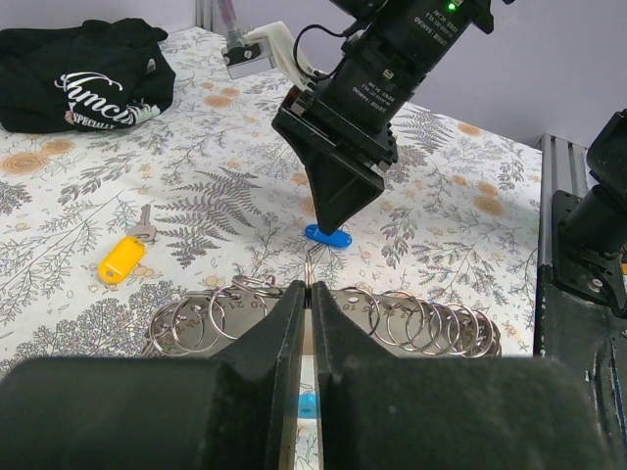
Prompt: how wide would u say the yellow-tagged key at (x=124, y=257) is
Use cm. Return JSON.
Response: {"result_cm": 2.1}

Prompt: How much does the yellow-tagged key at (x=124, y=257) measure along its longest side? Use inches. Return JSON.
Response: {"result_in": 1.8}

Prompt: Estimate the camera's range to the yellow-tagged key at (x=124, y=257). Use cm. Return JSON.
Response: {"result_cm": 31.2}

